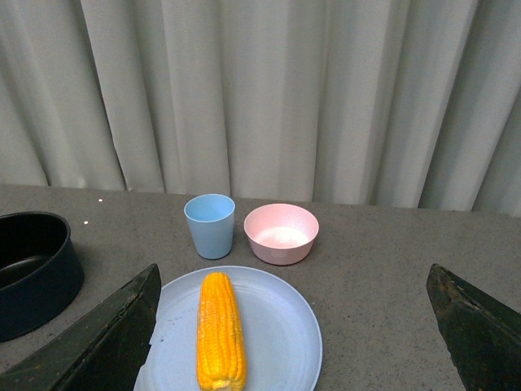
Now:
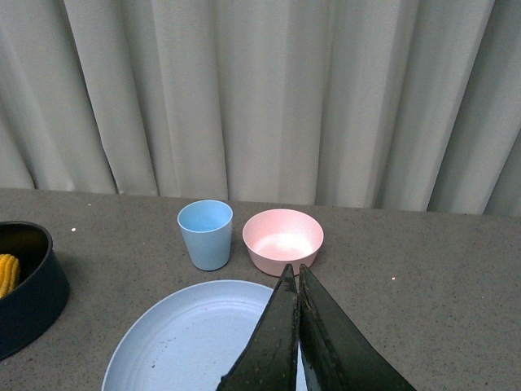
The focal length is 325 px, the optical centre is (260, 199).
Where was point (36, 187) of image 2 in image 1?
[49, 184]
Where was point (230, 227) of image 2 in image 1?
[233, 220]
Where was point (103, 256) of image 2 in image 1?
[114, 246]
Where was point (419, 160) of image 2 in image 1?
[410, 159]
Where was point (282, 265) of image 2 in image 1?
[280, 254]
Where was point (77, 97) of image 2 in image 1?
[91, 99]
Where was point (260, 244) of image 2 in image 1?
[260, 235]
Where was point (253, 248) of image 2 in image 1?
[254, 238]
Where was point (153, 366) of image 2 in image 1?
[162, 340]
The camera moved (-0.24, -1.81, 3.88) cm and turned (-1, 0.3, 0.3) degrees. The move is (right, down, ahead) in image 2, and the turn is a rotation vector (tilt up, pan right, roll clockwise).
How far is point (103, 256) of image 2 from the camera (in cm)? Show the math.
Same point in image 1: (114, 246)
Lens distortion: small
With the camera's turn undone = (114, 246) rotated by (1, -0.3, -0.3) degrees = (113, 241)
Shift in y = 241 - 256 = -15 px
Pixels from centre = 241 - 199 = 42 px
Depth = (focal length · move down - pixels from centre · move ahead) / shift = (325 · (-1.81) - 42 · 3.88) / (-15) = (-588.25 - 162.96) / (-15) = -751.21 / (-15) = 50.1 cm
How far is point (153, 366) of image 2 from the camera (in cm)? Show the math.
Same point in image 1: (162, 340)
Lens distortion: small
With the camera's turn undone = (162, 340) rotated by (1, -0.3, -0.3) degrees = (162, 334)
Shift in y = 334 - 366 = -32 px
Pixels from centre = 334 - 199 = 135 px
Depth = (focal length · move down - pixels from centre · move ahead) / shift = (325 · (-1.81) - 135 · 3.88) / (-32) = (-588.25 - 523.8) / (-32) = -1112.05 / (-32) = 34.8 cm
